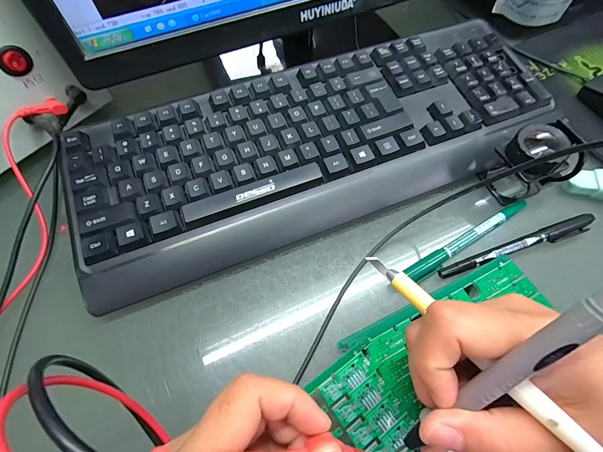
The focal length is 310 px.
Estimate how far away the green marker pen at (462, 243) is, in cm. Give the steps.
Edge pixels: (409, 277), (526, 202)
True size across the view ≈ 11.1 cm
Size in the image = sqrt((526 - 409)^2 + (277 - 202)^2) = 139 px
Distance = focal length * true size / size in the image = 310 * 11.1 / 139 = 24.8 cm
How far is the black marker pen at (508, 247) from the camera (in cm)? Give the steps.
Edge pixels: (438, 275), (595, 218)
True size across the view ≈ 13.0 cm
Size in the image = sqrt((595 - 438)^2 + (275 - 218)^2) = 167 px
Distance = focal length * true size / size in the image = 310 * 13.0 / 167 = 24.1 cm
